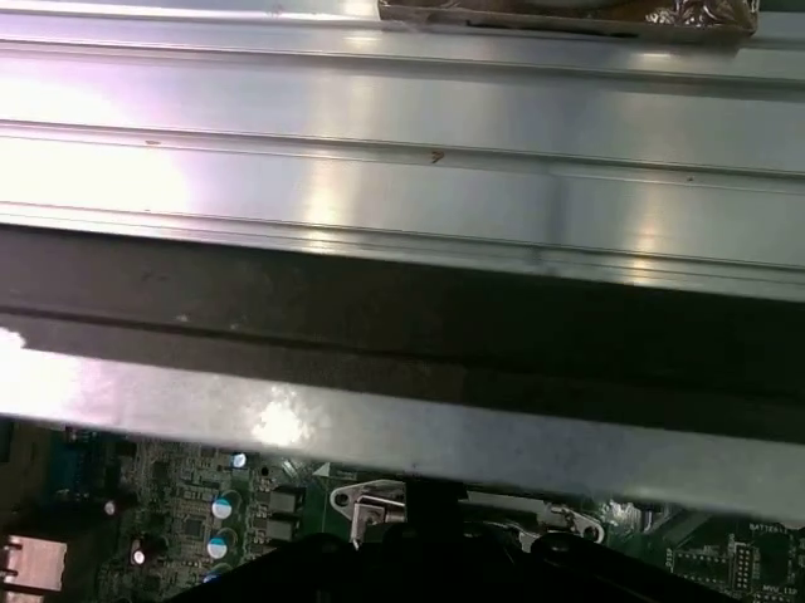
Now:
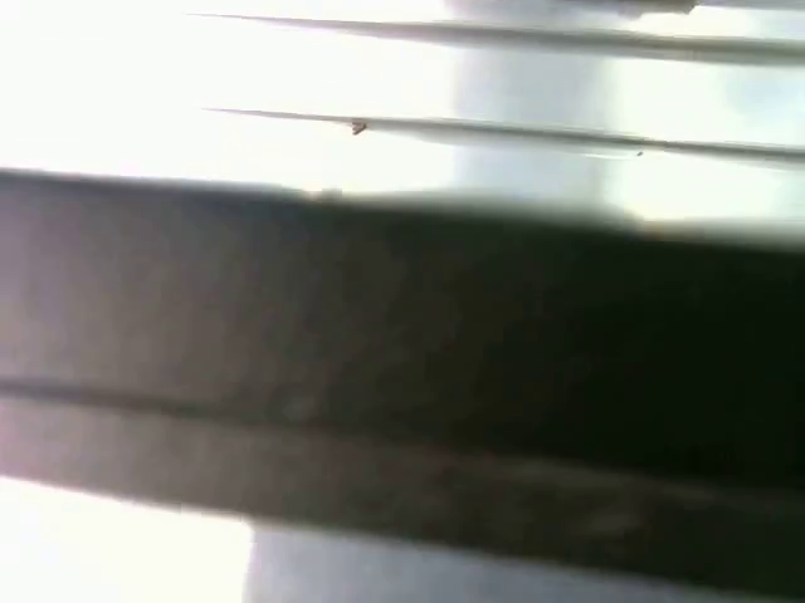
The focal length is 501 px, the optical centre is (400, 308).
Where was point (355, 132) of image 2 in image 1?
[434, 160]
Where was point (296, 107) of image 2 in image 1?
[382, 138]
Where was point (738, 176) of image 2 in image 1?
[779, 198]
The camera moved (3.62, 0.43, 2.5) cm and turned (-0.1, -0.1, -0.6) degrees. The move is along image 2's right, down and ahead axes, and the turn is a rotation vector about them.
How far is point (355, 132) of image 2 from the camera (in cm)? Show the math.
Match in image 1: (434, 160)
Lens distortion: small
With the camera's turn undone = (434, 160) rotated by (0.1, 0.1, 0.6) degrees = (436, 159)
Parallax in x = 436 - 355 = 81 px
Pixels from centre = 436 - 400 = 36 px
Depth = (focal length · move right - pixels from centre · move ahead) / parallax = (501 · 3.62 - 36 · 2.5) / 81 = (1813.62 - 90) / 81 = 1723.62 / 81 = 21.3 cm
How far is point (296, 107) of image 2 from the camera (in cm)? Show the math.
Match in image 1: (382, 138)
Lens distortion: small
With the camera's turn undone = (382, 138) rotated by (0.1, 0.1, 0.6) degrees = (385, 137)
Parallax in x = 385 - 296 = 89 px
Pixels from centre = 385 - 400 = -15 px
Depth = (focal length · move right - pixels from centre · move ahead) / parallax = (501 · 3.62 - (-15) · 2.5) / 89 = (1813.62 - (-37.5)) / 89 = 1851.12 / 89 = 20.8 cm
